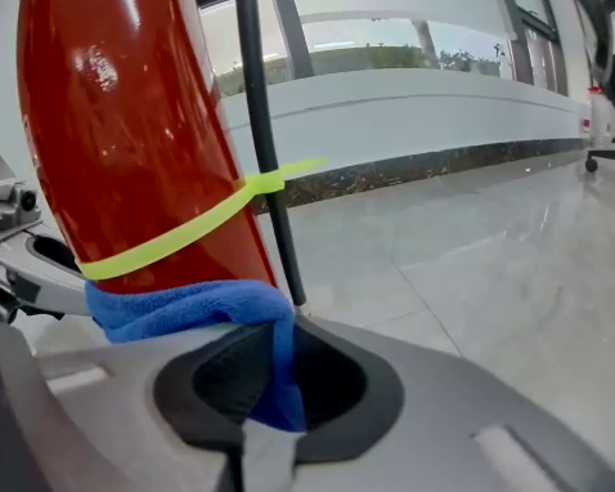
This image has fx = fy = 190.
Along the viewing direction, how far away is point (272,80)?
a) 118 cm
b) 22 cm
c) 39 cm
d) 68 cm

d

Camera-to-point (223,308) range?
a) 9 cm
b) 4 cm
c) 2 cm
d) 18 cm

a

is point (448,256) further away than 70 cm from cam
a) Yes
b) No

b

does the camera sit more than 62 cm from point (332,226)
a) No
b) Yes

a

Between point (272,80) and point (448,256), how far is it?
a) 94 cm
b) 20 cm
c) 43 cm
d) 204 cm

a

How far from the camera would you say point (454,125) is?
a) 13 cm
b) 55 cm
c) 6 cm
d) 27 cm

b

